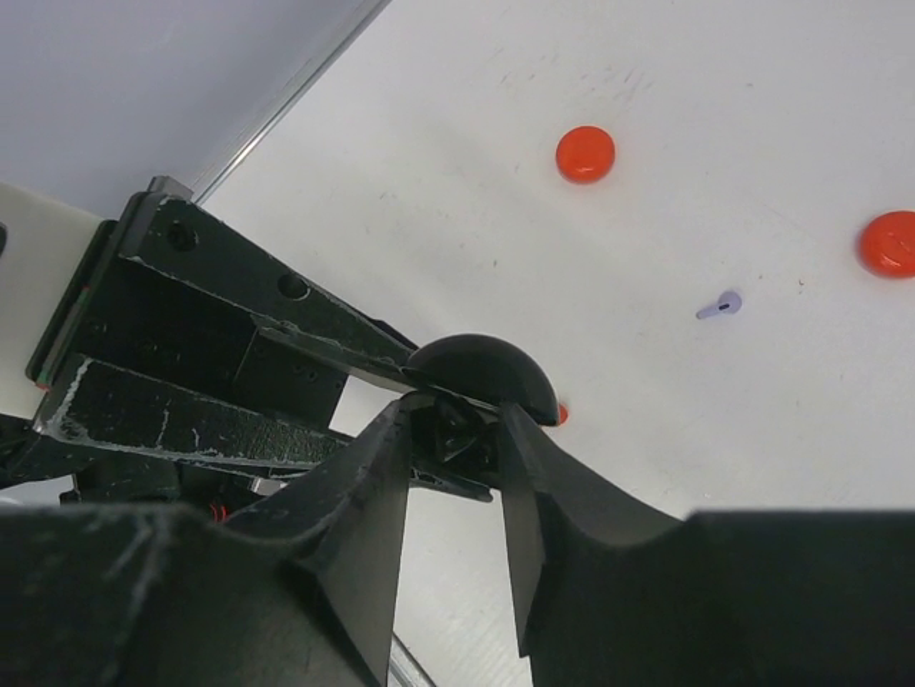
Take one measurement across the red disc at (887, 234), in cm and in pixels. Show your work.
Actual size ≈ 4.4 cm
Endpoints: (887, 213), (887, 275)
Size in the image = 275 − 213 = 62 px
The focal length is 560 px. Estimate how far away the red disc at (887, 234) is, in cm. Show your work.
Depth = focal length × actual size / size in the image = 560 × 4.4 / 62 = 39.7 cm
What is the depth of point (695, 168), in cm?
45.6
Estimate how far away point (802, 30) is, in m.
0.46
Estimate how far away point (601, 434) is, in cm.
42.8
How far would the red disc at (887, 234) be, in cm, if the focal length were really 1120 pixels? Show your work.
Depth = focal length × actual size / size in the image = 1120 × 4.4 / 62 = 79.5 cm
